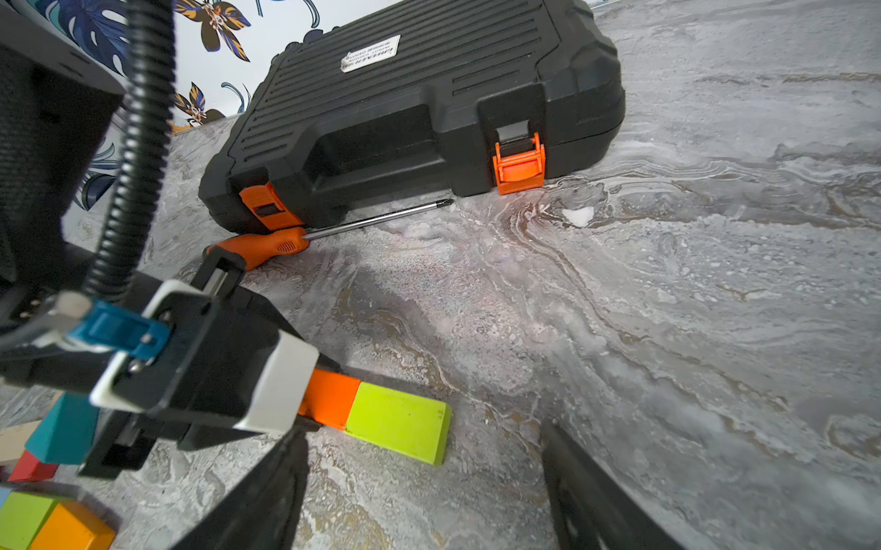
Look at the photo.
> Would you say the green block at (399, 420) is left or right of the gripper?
left
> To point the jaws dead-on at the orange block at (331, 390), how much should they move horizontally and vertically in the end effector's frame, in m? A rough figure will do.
Go 0.06 m left and 0.07 m down.
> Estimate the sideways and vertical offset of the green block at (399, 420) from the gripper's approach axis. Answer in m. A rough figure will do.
Move 0.02 m left and 0.06 m down.
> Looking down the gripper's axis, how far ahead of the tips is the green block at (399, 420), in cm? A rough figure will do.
Around 6 cm to go.
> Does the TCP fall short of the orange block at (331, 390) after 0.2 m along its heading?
No.
